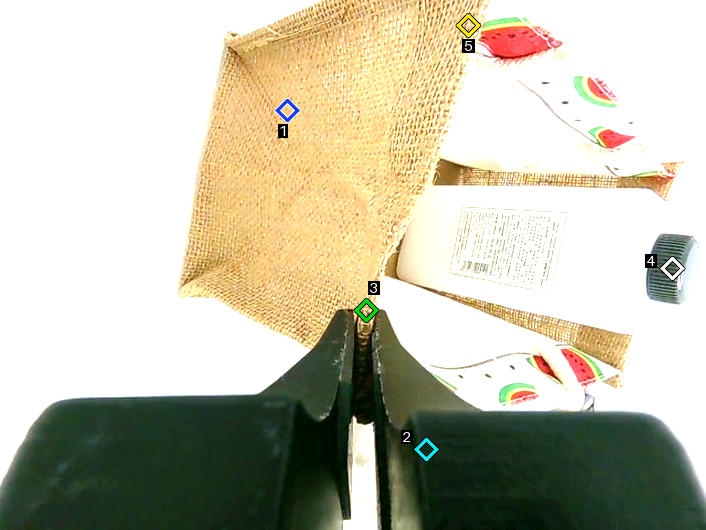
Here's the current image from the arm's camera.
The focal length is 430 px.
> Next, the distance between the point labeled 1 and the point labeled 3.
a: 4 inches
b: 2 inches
a
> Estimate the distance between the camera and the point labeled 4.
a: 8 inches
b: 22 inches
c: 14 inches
a
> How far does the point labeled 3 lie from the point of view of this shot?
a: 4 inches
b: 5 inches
b
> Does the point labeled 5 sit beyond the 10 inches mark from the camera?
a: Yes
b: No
b
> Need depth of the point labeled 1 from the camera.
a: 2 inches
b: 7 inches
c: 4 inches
b
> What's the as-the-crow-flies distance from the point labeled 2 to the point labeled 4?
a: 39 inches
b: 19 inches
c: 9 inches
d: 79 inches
c
